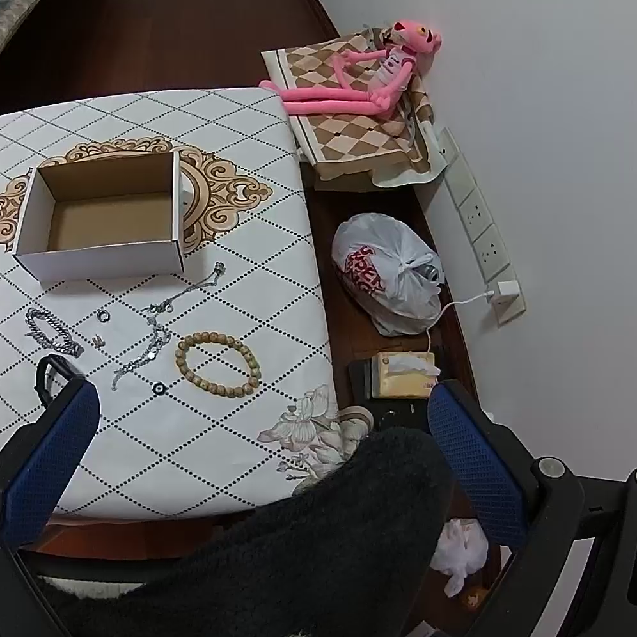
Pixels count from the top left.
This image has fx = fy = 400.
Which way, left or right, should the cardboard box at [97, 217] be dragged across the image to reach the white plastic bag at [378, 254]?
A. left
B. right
B.
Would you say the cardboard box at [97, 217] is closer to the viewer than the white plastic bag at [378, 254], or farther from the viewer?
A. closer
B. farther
A.
